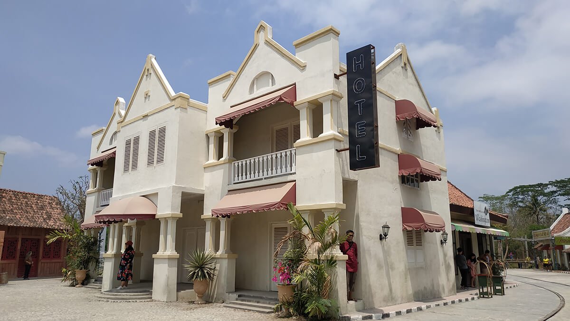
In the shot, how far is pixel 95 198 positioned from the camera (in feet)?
70.5

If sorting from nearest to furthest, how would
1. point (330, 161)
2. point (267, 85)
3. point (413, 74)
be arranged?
point (330, 161), point (267, 85), point (413, 74)

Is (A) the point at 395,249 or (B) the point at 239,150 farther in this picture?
(B) the point at 239,150

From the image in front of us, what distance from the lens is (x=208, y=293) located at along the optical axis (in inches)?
551

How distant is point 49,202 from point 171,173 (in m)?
17.1

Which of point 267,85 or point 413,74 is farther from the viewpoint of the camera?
point 413,74

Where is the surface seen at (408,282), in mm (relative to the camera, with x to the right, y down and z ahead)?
(4010, 3941, 13859)

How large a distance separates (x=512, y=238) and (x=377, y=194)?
3659 cm

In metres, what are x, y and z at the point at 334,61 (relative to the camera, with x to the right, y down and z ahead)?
(1.44, -2.88, 12.42)

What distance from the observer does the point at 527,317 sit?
10.8 m

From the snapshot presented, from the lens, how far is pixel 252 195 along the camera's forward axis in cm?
1329

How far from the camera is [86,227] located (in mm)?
19344

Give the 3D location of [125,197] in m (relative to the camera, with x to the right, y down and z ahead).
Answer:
(-6.39, 1.48, 17.11)

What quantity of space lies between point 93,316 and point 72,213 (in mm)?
21910

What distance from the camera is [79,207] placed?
30969 millimetres

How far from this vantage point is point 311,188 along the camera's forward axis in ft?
39.0

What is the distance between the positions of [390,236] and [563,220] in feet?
127

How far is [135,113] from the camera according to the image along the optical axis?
59.0 ft

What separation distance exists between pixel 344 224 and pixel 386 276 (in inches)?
83.9

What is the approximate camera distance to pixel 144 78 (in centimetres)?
1814

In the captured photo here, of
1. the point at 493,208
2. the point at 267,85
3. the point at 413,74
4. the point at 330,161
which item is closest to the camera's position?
the point at 330,161

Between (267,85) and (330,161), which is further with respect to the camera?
(267,85)

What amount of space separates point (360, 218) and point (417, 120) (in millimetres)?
5697
